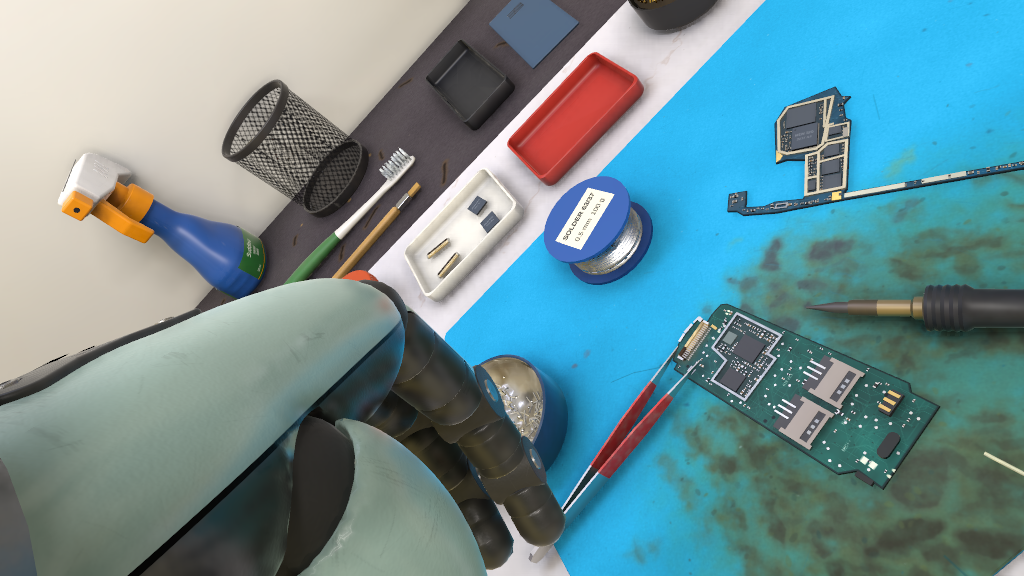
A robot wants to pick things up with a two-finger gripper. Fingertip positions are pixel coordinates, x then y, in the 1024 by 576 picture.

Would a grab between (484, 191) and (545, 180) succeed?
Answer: No

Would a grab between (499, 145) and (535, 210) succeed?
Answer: No

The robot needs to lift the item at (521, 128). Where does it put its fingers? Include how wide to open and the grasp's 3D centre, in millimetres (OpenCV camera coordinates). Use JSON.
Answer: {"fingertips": [[508, 129], [568, 116]], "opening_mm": 54, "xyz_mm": [18, -113, 457]}

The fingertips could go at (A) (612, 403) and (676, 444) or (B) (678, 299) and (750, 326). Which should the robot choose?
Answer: A

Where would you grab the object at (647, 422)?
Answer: [[617, 400], [666, 444]]

